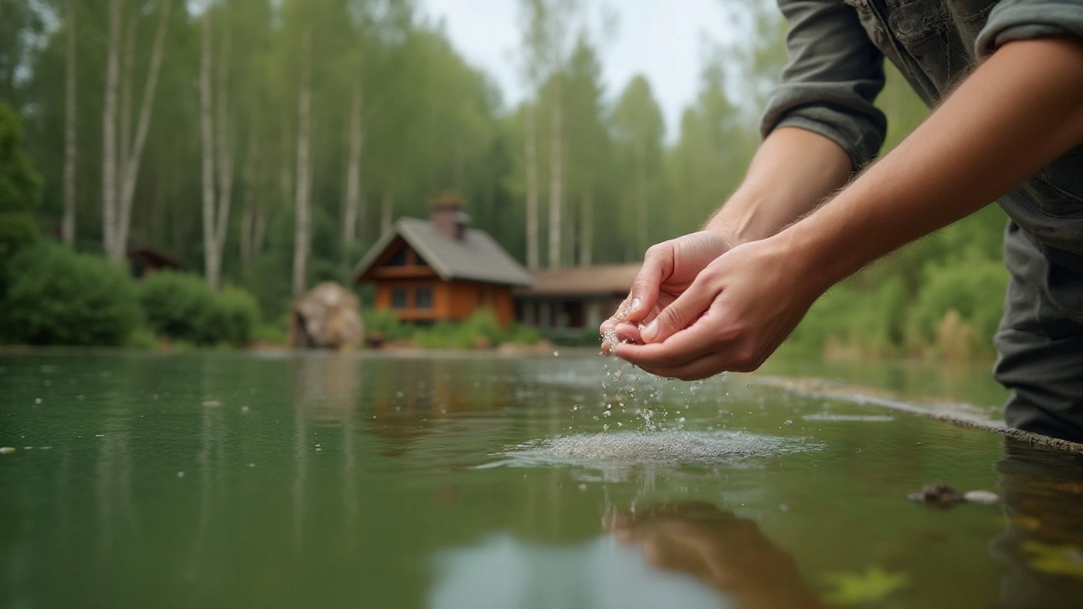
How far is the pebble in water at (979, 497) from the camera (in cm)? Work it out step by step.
Endpoints: (963, 494), (999, 499)
True size ≈ 5.6 cm
Size in pixels = √((999 - 963)² + (499 - 494)²) = 36 px
Focal length ≈ 750 px
Depth = focal length × true size / size in pixels = 750 × 5.6 / 36 = 116.7 cm
